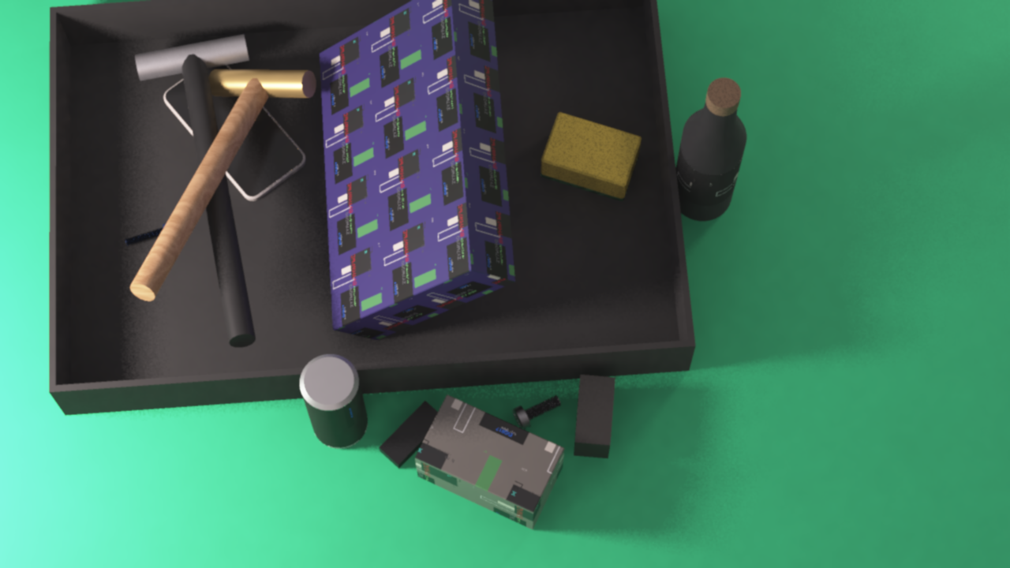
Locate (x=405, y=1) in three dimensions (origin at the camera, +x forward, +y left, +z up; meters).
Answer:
(2.083, 0.100, 0.284)

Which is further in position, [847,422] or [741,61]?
[741,61]

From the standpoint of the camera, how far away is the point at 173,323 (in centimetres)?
201.3

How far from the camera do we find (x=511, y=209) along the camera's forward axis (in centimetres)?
205.4

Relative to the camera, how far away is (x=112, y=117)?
2090mm

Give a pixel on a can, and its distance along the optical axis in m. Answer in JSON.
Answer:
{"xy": [334, 401], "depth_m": 1.849}

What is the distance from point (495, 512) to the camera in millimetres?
1948

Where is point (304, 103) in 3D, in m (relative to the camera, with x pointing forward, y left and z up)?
(2.095, 0.203, 0.182)

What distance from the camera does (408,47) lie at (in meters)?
1.971

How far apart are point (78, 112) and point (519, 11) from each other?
1.504 ft

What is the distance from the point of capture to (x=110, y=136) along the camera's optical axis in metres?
2.082

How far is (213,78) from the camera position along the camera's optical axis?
206.6cm

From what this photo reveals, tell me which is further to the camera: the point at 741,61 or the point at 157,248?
the point at 741,61

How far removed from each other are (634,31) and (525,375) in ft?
1.288

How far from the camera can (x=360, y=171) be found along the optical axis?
1.986 m

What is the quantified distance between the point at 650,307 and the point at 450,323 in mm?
195

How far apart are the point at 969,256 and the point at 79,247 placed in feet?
2.872
